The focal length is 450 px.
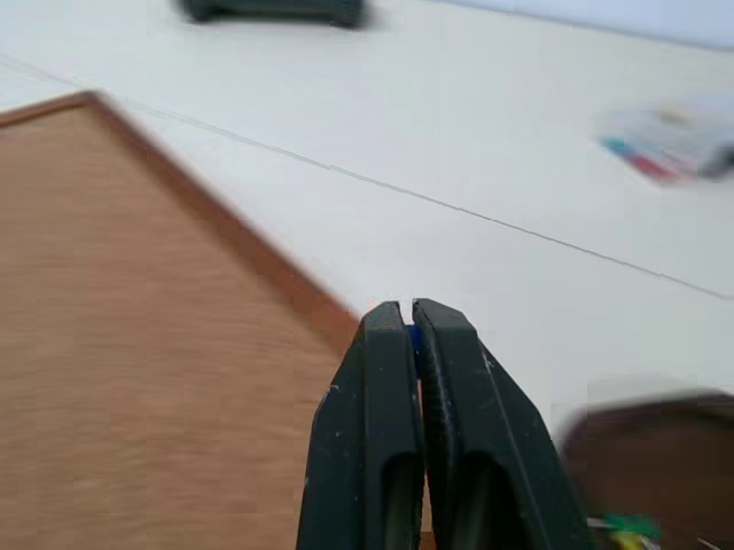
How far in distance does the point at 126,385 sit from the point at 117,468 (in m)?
0.03

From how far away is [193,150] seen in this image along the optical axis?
1.037 ft

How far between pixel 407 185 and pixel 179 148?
0.16m

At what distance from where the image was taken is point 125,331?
0.617ft

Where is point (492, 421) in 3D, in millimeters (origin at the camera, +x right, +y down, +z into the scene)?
(18, 20, 62)

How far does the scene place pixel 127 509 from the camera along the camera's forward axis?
0.14 m

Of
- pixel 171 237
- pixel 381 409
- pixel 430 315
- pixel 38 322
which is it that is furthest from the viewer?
pixel 171 237

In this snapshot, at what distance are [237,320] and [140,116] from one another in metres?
0.24

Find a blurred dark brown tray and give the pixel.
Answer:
[661, 453]

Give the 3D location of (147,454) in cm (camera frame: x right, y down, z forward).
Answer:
(-7.3, 6.2, 15.3)

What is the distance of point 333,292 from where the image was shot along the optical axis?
0.699 feet

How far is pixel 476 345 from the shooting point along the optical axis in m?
0.07

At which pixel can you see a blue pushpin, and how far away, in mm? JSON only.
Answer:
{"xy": [413, 334], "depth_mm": 83}

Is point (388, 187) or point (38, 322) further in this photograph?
point (388, 187)

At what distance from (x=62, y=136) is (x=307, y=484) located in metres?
0.34

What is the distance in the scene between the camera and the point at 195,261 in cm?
21.9

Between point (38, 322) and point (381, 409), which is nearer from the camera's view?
point (381, 409)

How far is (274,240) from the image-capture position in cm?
25.3

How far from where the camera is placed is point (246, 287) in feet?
0.69
